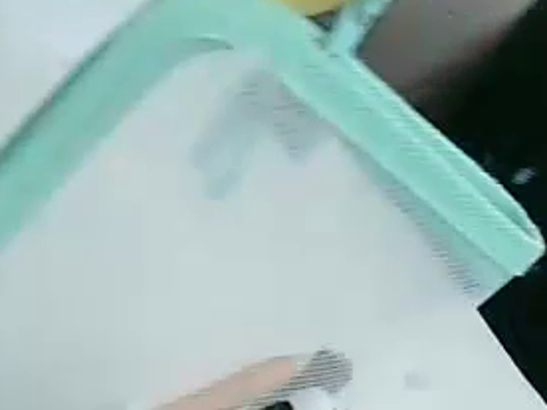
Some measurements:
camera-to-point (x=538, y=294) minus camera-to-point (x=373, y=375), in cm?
34.2
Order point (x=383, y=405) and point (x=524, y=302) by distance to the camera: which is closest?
point (x=383, y=405)
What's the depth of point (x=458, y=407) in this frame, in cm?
48.6
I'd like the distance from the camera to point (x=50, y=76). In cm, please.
47.4
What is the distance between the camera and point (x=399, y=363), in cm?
48.4
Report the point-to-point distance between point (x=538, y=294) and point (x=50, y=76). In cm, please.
51.0
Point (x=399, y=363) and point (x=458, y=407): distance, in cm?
4.3
